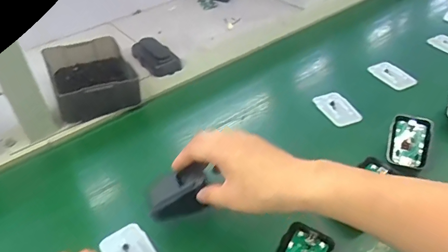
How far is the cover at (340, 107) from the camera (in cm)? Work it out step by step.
Edges: (312, 99), (362, 118)
True size: about 7.7 cm
Size in pixels = sqrt((362 - 312)^2 + (118 - 99)^2) = 53 px
Focal length: about 380 px
Distance = focal length * true size / size in pixels = 380 * 7.7 / 53 = 55.2 cm
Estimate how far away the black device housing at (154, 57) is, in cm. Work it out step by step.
Edges: (138, 41), (173, 74)
True size: about 8.0 cm
Size in pixels = sqrt((173 - 138)^2 + (74 - 41)^2) = 48 px
Distance = focal length * true size / size in pixels = 380 * 8.0 / 48 = 63.3 cm
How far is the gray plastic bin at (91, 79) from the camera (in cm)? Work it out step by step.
Edges: (56, 99), (137, 74)
True size: about 12.9 cm
Size in pixels = sqrt((137 - 56)^2 + (99 - 74)^2) = 85 px
Distance = focal length * true size / size in pixels = 380 * 12.9 / 85 = 57.7 cm
